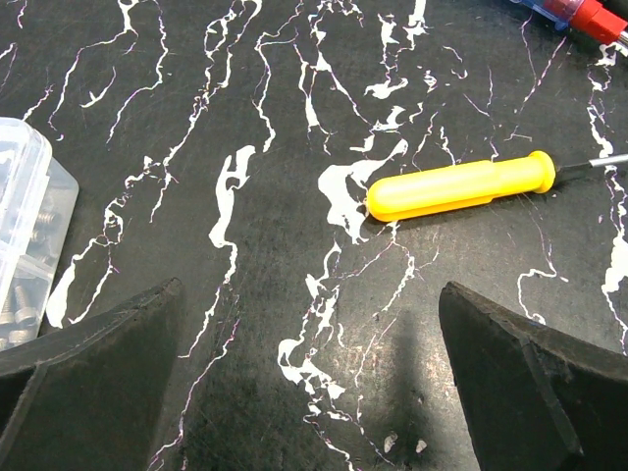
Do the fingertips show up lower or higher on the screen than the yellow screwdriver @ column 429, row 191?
Lower

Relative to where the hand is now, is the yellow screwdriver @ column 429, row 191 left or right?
Right

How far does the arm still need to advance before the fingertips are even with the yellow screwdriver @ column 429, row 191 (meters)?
0.05 m

